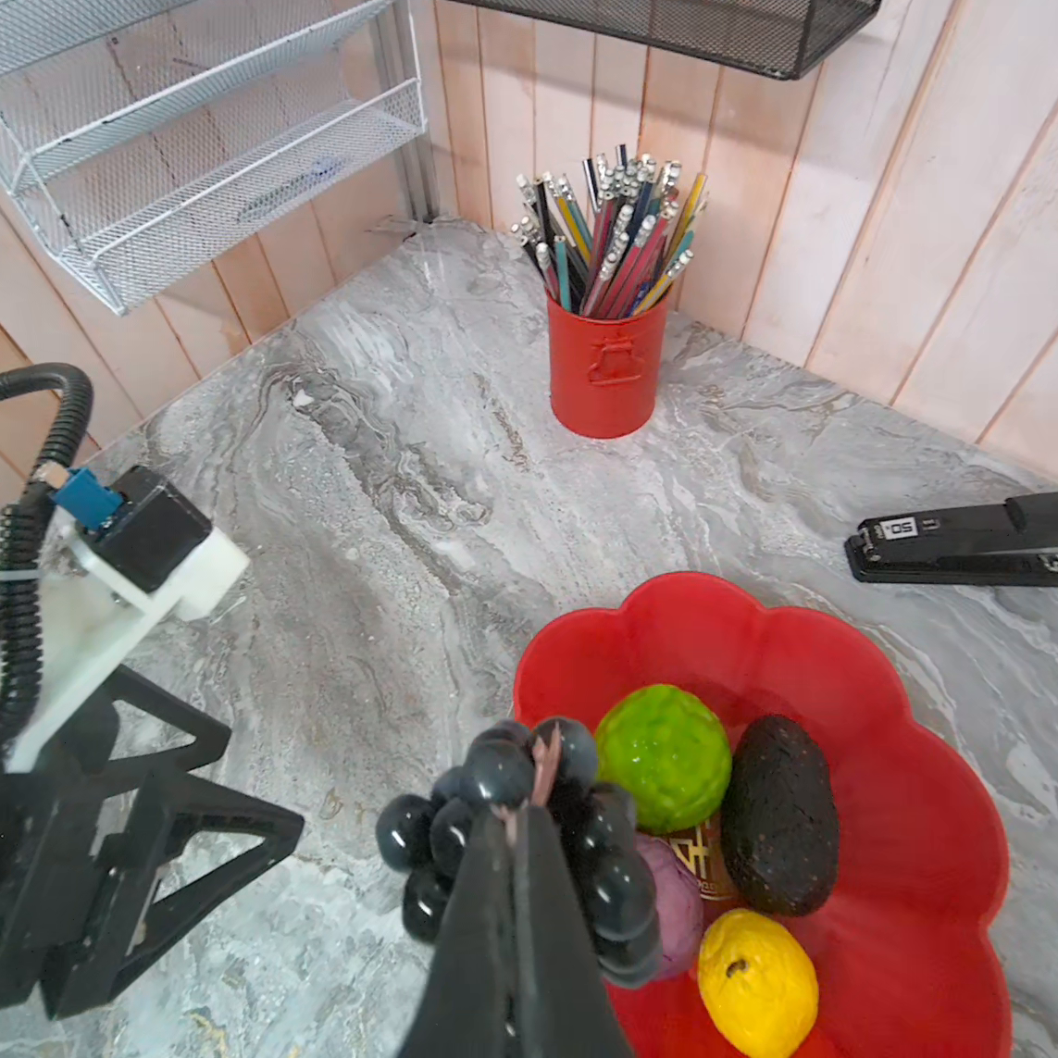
Cutting the print down the middle and keeping only the left piece, would you still have most of the black stapler?
Answer: No.
In a mirror-image copy of this picture, where would the bumpy green ball be relative to the black stapler: left or right?
Answer: Right.
If we cropped this photo down to only its right half, would the dark avocado still be in it?
Answer: Yes.
Scanning the photo from its left edge to its right, does the centre come before or after the red scalloped fruit bowl near x=907, y=764?
Answer: Before.
